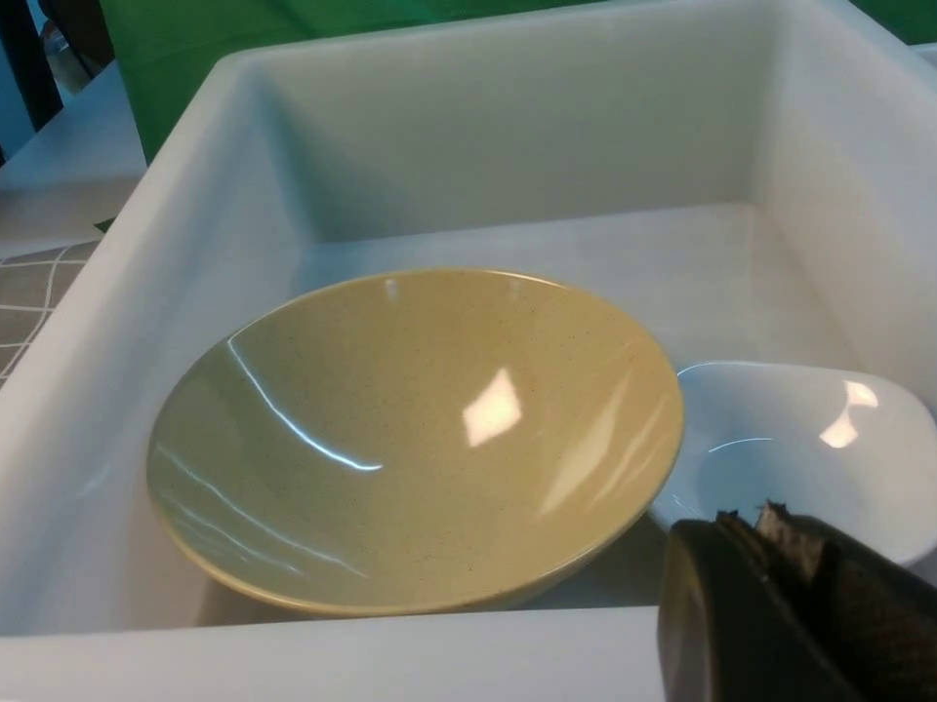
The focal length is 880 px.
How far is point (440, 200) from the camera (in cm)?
64.4
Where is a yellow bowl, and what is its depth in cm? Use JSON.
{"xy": [415, 442], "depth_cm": 44.5}
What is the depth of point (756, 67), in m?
0.58
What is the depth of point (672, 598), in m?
0.11
